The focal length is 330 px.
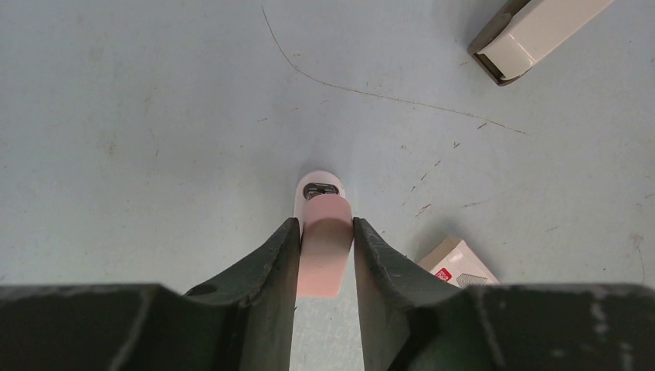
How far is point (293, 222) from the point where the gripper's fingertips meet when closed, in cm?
1.7

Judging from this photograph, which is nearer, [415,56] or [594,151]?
[415,56]

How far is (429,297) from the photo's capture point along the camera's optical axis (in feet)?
0.225

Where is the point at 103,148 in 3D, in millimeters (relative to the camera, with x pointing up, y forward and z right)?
(20, 173, -119)

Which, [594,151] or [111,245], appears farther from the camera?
[594,151]

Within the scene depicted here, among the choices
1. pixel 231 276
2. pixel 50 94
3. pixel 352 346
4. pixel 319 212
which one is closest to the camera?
pixel 231 276

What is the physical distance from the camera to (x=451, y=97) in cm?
19.1

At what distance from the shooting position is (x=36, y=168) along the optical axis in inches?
6.74

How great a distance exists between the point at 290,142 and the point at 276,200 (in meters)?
0.033

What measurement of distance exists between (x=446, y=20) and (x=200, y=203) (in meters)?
0.171

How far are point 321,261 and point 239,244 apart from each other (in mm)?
61

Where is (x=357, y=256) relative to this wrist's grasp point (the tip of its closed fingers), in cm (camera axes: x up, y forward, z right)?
(-0.9, -2.4, 1.2)

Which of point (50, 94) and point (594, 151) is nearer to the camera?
point (50, 94)

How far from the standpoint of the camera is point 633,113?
8.11 inches

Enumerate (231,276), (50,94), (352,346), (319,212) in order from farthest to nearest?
1. (352,346)
2. (50,94)
3. (319,212)
4. (231,276)

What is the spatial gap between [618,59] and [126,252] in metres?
0.310

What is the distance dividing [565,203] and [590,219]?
0.023m

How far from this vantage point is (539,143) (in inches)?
7.94

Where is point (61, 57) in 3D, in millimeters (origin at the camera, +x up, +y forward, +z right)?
(65, 165, -134)

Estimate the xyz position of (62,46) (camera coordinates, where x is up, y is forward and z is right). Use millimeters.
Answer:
(70, 164, -134)

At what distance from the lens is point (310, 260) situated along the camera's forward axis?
151mm

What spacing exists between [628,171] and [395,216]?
15.6cm

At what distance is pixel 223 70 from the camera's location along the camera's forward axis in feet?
0.573

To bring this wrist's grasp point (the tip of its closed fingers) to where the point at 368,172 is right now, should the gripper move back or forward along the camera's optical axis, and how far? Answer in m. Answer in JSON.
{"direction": "forward", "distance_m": 0.042}

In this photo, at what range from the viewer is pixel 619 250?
21.9cm

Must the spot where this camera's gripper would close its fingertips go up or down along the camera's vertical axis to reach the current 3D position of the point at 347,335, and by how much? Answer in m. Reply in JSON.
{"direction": "down", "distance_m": 0.074}

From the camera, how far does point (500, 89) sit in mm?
194
